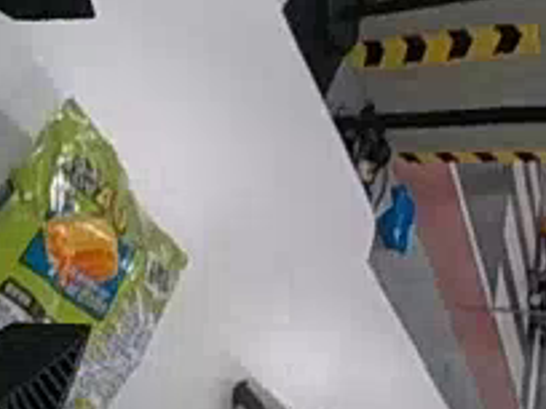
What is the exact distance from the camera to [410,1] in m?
2.23

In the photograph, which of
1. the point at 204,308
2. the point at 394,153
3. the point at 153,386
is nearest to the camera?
the point at 153,386

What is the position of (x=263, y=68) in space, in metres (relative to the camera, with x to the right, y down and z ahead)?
(-0.009, -0.138, 0.579)

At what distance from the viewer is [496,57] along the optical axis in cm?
225.4

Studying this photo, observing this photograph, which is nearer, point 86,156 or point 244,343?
point 86,156

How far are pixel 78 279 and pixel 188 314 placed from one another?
17.2cm

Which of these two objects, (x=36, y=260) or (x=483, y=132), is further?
(x=483, y=132)

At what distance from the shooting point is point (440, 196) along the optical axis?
3.92m

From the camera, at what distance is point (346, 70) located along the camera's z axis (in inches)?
99.44

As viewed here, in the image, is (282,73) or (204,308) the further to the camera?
(282,73)

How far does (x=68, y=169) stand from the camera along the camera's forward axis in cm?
33.3

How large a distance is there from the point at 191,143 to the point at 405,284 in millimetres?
2954

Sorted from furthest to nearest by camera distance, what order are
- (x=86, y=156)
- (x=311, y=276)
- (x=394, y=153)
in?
(x=394, y=153)
(x=311, y=276)
(x=86, y=156)

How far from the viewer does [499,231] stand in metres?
5.83

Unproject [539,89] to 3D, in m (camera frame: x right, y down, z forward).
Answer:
(1.098, -0.475, 2.314)

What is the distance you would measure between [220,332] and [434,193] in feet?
11.46

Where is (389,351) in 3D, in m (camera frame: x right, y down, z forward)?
(0.201, 0.252, 1.003)

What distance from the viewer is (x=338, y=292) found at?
0.74 meters

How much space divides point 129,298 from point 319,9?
2.15 meters

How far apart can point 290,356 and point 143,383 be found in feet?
0.74

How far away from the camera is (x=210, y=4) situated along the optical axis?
0.50 m

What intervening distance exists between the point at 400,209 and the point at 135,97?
261.5 cm

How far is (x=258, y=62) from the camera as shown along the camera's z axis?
0.57 m
